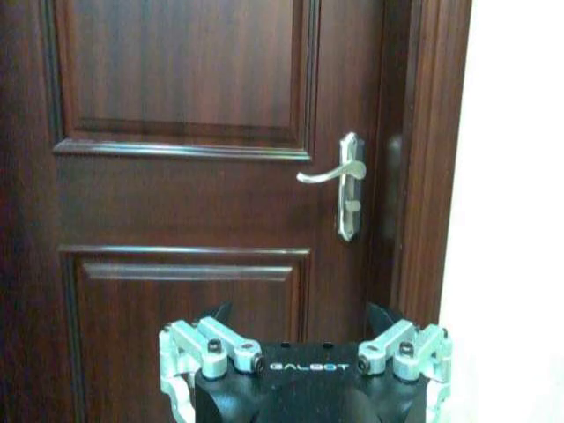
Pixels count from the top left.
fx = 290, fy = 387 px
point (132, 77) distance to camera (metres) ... 0.507
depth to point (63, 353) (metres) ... 0.564
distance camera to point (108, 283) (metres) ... 0.550
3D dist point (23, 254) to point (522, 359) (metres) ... 0.933
